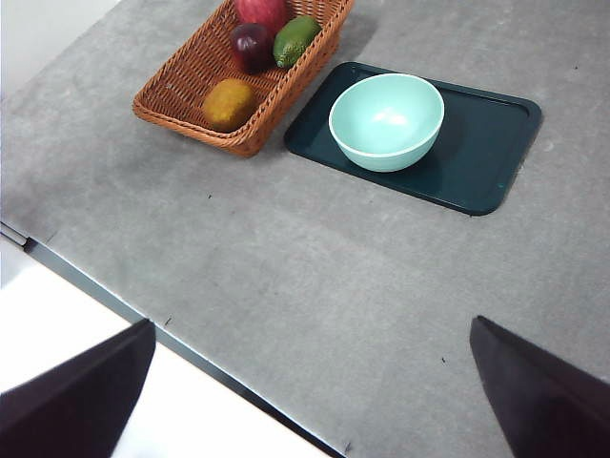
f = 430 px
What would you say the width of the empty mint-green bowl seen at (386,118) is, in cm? 12.2cm
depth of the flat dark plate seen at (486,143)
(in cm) 47.2cm
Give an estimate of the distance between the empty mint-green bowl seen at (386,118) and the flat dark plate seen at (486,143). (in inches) 4.5in
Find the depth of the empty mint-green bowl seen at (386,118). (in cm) 50.6cm
